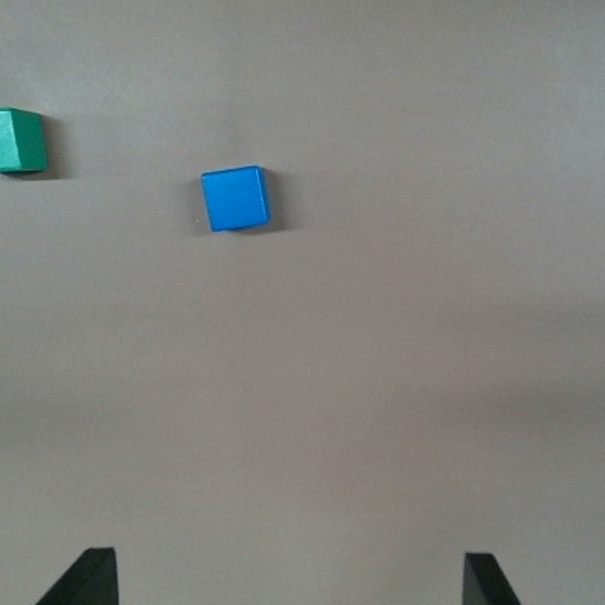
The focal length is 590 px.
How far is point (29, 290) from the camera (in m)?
0.575
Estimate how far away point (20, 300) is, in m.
0.577
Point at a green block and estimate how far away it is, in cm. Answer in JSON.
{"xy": [2, 139], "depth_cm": 48.8}
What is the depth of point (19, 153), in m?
0.493
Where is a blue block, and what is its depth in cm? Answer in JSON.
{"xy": [235, 192], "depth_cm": 50.4}
